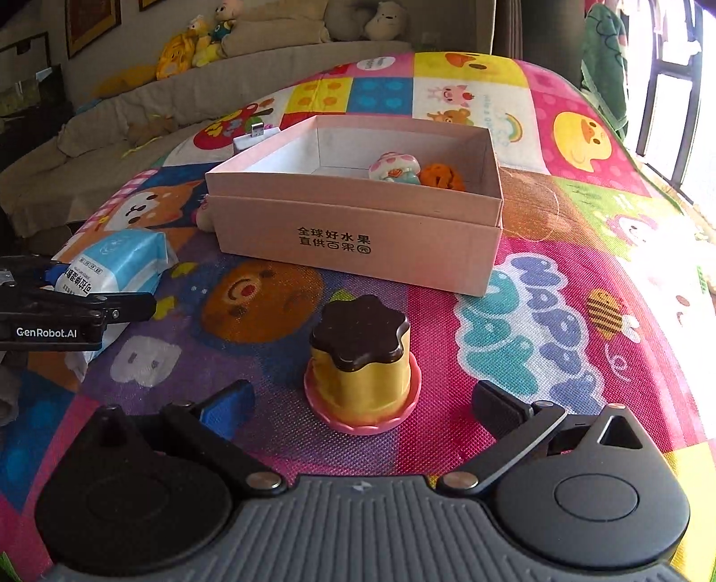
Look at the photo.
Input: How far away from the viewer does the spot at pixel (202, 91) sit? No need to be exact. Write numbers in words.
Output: One thousand one hundred thirty millimetres
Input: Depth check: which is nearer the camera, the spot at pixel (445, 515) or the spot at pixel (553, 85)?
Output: The spot at pixel (445, 515)
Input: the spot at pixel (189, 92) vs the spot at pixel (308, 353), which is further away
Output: The spot at pixel (189, 92)
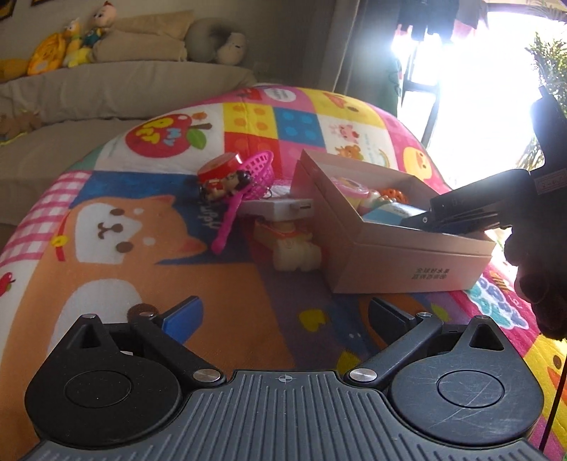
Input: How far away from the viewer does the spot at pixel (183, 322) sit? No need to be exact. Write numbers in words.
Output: One hundred ten millimetres
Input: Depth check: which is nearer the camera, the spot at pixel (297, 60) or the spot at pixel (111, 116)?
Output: The spot at pixel (111, 116)
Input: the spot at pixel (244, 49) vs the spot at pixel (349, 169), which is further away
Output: The spot at pixel (244, 49)
